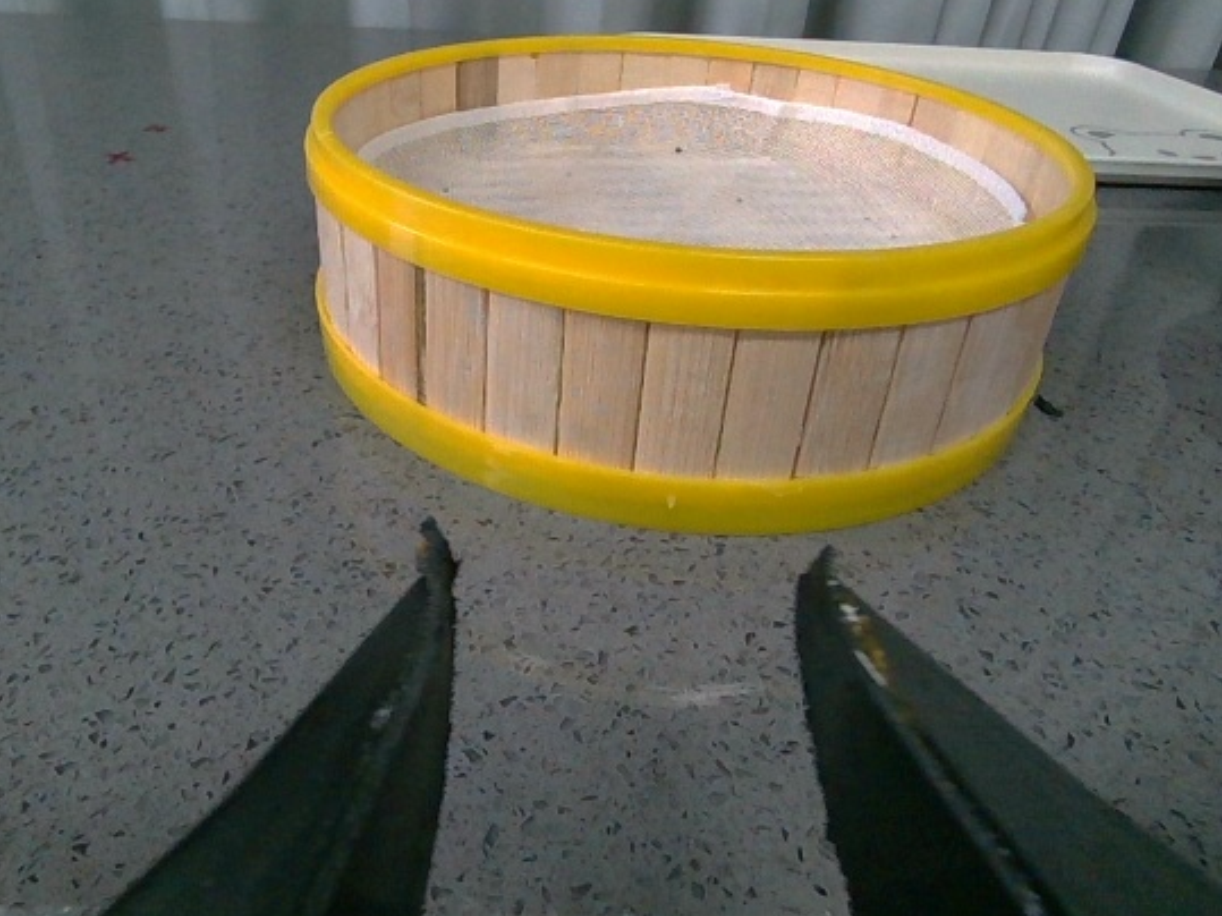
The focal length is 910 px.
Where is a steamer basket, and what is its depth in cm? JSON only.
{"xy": [617, 375], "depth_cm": 18.7}
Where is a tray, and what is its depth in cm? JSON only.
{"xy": [1096, 112], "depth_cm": 57.8}
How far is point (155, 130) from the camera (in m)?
0.445
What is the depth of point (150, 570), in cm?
18.6
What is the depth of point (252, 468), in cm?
21.7
